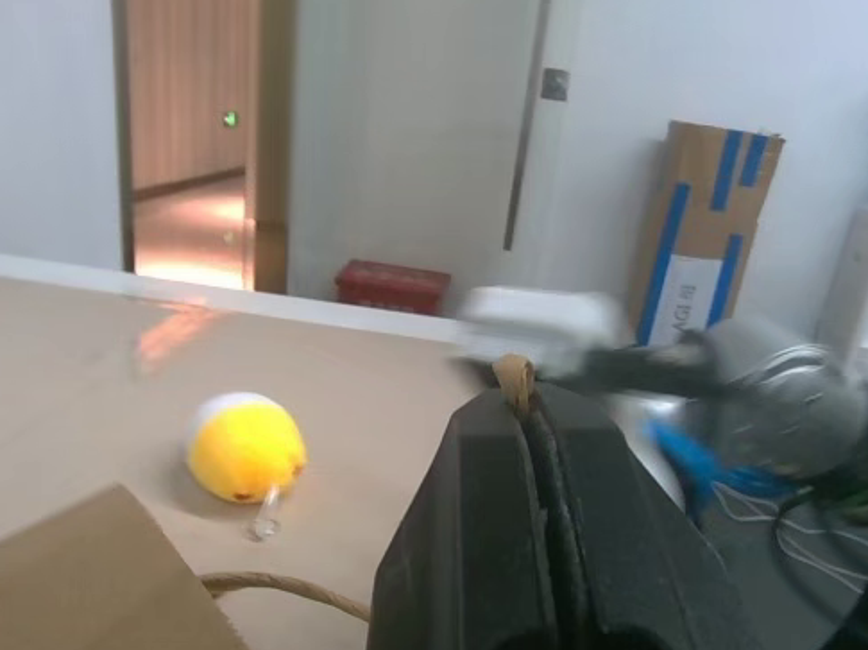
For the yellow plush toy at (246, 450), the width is 7.5 cm.
